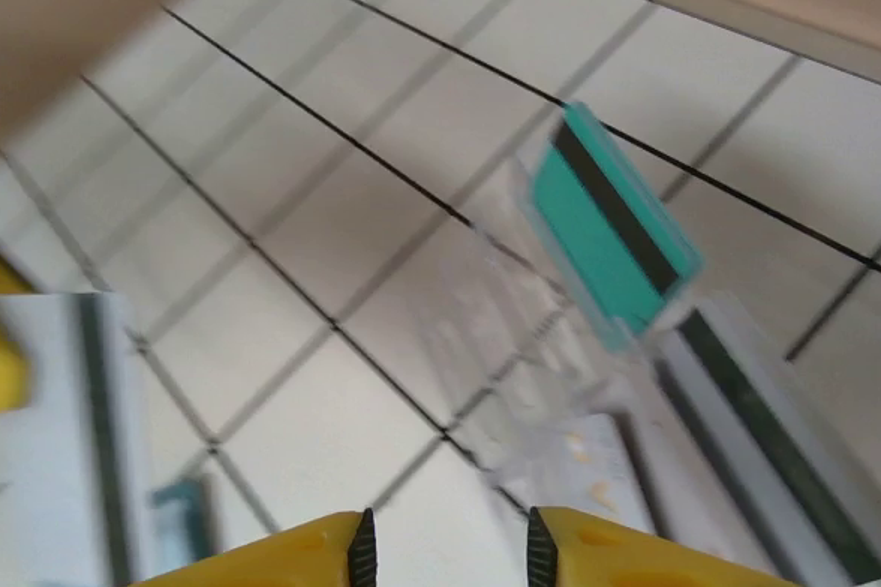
(1) What planar move lines the claw up with the teal-green credit card at (606, 232), no forward motion? Measure in m.
Solution: right 0.059; up 0.006
